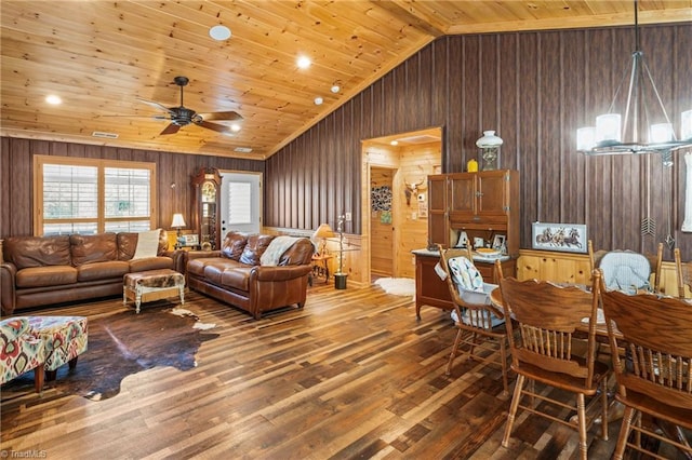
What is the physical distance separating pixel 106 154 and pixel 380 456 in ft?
23.3

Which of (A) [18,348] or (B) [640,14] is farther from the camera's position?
(B) [640,14]

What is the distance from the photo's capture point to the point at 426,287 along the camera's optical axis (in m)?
5.02

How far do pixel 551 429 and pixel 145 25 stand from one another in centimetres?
532

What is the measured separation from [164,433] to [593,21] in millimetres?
5559

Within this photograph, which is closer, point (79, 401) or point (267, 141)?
point (79, 401)

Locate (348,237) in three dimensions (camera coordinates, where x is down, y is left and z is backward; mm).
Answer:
(129, -50, -7152)

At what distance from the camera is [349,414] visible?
2.72 meters

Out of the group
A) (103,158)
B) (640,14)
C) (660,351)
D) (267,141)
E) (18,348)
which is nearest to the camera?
(660,351)

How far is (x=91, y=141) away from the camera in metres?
6.80

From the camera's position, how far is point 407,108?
6.11 meters

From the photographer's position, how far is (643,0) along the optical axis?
3699 millimetres

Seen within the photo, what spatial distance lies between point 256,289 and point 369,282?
2611 mm

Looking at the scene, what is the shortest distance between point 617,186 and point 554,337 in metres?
2.78

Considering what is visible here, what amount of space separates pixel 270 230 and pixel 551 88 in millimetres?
6371

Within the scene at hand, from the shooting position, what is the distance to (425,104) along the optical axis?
5.84m

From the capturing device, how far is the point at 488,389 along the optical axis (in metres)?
3.10

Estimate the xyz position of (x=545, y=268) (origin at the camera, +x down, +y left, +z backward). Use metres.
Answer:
(0.47, -2.43, -4.73)

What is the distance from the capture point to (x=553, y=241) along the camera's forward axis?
15.2ft

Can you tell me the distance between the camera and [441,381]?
3223 mm

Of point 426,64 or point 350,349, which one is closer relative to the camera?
point 350,349

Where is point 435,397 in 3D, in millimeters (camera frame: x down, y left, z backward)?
(1279, -678, -2953)

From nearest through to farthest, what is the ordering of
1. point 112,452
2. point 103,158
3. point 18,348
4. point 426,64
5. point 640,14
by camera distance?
1. point 112,452
2. point 18,348
3. point 640,14
4. point 426,64
5. point 103,158
